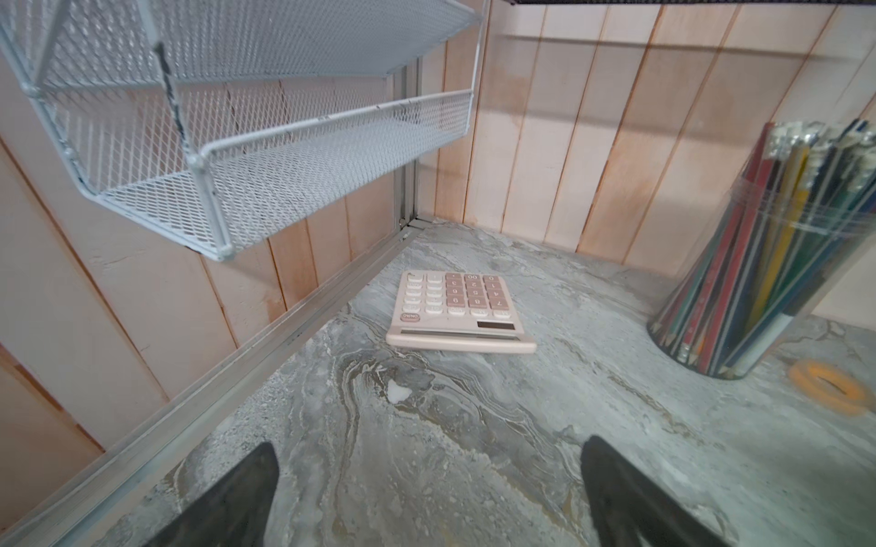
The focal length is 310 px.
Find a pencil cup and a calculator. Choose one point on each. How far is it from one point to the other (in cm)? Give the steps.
Pencil cup: at (795, 226), depth ≈ 20.9 cm
Calculator: at (454, 312), depth ≈ 29.7 cm
Difference across the image ≈ 23.5 cm
Depth difference = 29.7 − 20.9 = 8.8 cm
Distance = √(difference across the image² + depth difference²) = √(23.5² + 8.8²) = 25.1 cm
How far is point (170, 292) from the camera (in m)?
0.258
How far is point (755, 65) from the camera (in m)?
0.315
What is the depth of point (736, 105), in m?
0.332
